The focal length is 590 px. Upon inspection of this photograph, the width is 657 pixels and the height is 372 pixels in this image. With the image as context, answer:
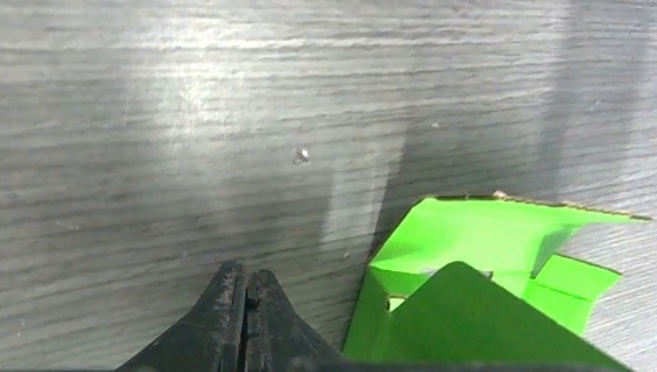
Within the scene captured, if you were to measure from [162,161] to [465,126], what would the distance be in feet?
0.311

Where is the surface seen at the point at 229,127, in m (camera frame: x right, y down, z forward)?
(-0.024, -0.014, 0.140)

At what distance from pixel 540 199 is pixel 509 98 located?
4.3 cm

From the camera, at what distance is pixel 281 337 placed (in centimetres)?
9.3

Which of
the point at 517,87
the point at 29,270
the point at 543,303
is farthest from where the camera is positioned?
the point at 543,303

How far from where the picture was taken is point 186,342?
8.8 centimetres

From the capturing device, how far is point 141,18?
4.77 inches

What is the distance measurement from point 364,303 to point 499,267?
56 mm

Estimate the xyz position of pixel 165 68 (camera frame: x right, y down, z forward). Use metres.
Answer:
(-0.036, -0.026, 0.127)

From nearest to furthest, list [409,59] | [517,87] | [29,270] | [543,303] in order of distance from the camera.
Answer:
[29,270] → [409,59] → [517,87] → [543,303]

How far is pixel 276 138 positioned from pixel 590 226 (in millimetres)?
146

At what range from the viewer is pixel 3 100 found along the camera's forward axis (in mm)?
110

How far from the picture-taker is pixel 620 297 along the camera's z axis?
266mm

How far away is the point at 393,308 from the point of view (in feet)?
0.520

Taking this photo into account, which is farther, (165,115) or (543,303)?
(543,303)

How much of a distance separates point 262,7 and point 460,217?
9.0 centimetres

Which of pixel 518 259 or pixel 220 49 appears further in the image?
pixel 518 259

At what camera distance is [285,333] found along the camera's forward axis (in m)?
0.095

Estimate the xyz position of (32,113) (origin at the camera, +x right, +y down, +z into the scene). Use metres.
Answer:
(-0.060, -0.015, 0.114)

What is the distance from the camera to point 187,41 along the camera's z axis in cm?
12.8

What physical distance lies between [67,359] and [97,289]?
19 millimetres

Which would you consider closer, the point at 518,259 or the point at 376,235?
the point at 376,235

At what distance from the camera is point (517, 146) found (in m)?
0.200
